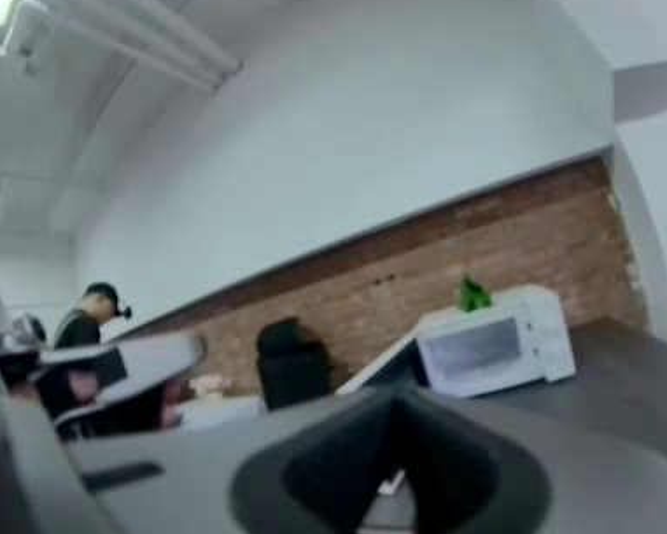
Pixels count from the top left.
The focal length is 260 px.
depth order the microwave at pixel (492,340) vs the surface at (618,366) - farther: The microwave at pixel (492,340).
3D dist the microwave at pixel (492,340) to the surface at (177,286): 191 cm.
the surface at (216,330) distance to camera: 178 cm.
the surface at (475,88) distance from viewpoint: 87 cm.
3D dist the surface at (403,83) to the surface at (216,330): 183 cm.
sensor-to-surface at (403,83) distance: 102 cm.
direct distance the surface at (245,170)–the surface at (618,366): 181 cm.
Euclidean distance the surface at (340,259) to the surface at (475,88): 100 cm.
